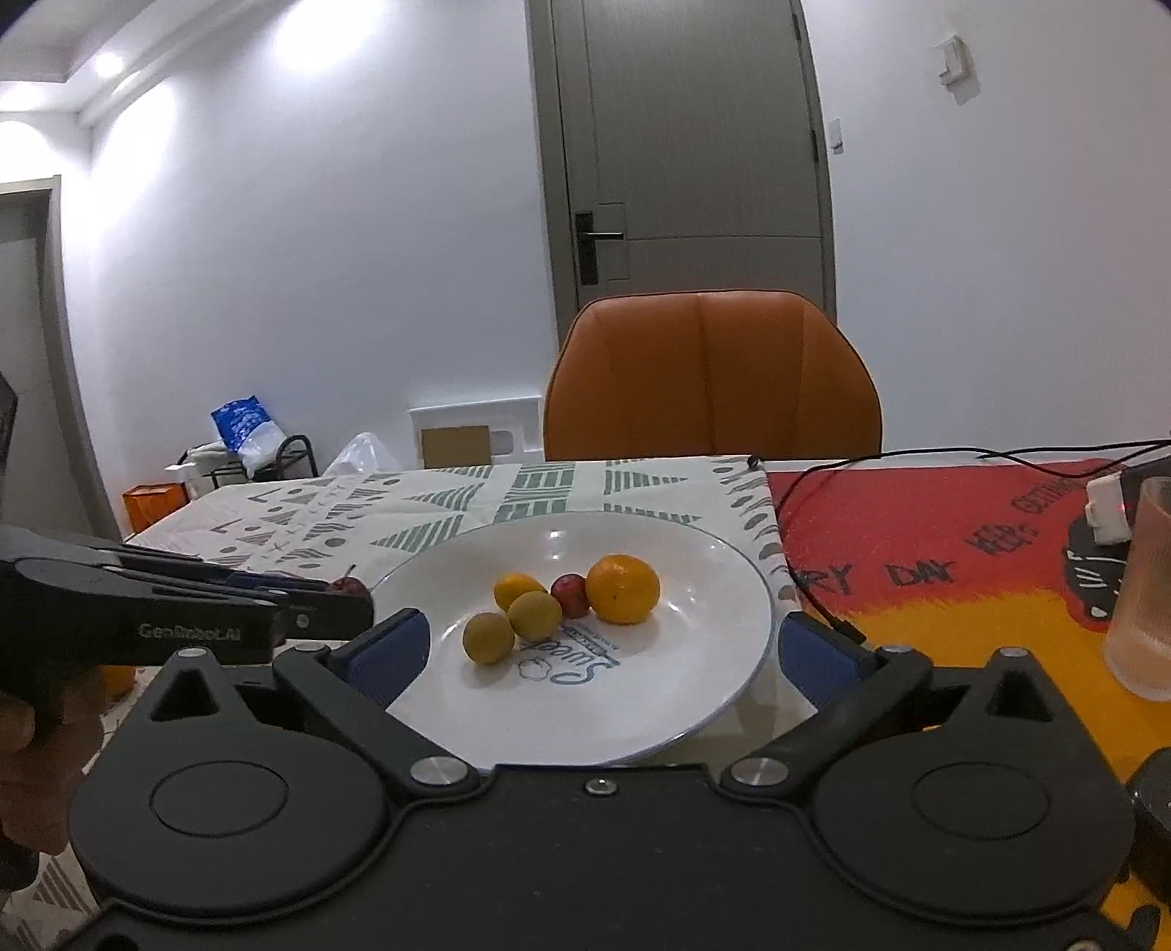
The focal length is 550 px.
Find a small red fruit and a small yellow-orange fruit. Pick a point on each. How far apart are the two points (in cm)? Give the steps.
Small red fruit: pixel (570, 595), depth ~ 28.6 cm
Small yellow-orange fruit: pixel (514, 589), depth ~ 29.4 cm
Offset in the image plane ~ 3.2 cm
Depth offset = 29.4 - 28.6 = 0.8 cm
Distance = sqrt(offset in the image plane**2 + depth offset**2) = sqrt(3.2**2 + 0.8**2) = 3.3 cm
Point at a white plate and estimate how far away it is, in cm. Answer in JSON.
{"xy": [659, 701], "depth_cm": 22.5}
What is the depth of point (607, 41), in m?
1.304
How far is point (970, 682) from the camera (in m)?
0.071
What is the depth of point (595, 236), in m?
1.545
